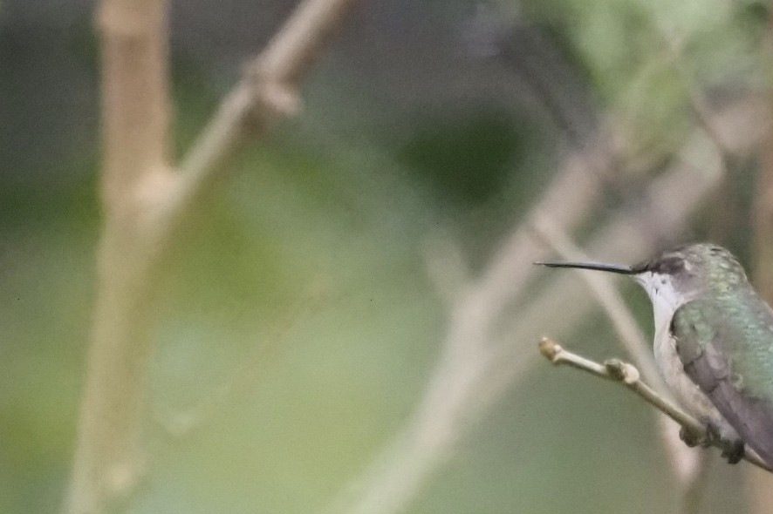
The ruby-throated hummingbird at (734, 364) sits 38.1cm from the camera.
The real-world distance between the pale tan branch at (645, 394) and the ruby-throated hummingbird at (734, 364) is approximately 5.9cm.
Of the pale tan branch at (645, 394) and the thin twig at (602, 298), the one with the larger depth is the thin twig.
